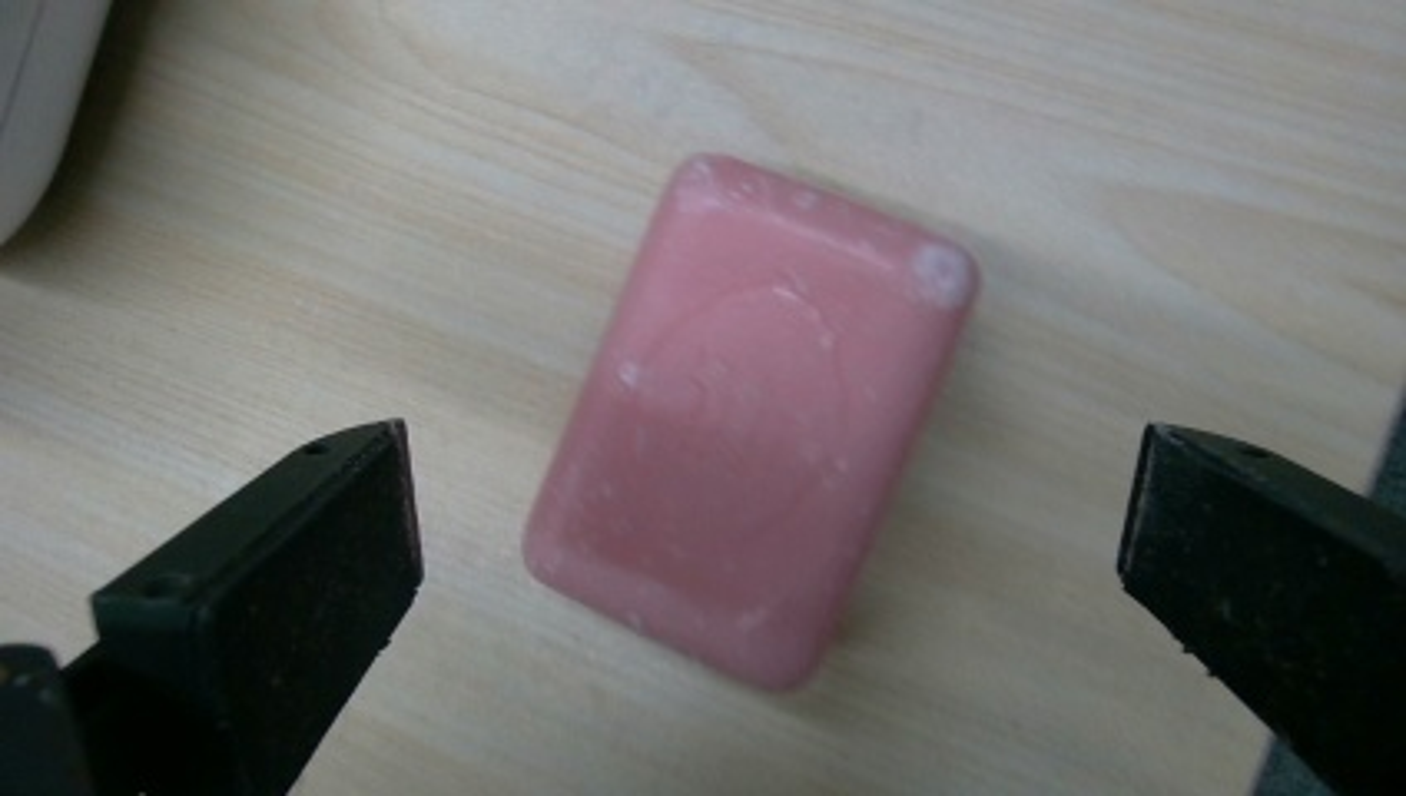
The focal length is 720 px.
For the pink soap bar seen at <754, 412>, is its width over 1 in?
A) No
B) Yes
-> B
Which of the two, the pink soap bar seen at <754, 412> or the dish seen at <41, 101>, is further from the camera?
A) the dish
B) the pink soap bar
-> A
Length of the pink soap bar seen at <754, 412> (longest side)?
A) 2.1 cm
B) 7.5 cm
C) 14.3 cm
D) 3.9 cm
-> B
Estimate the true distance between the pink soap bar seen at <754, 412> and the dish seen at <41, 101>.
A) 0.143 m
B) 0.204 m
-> A
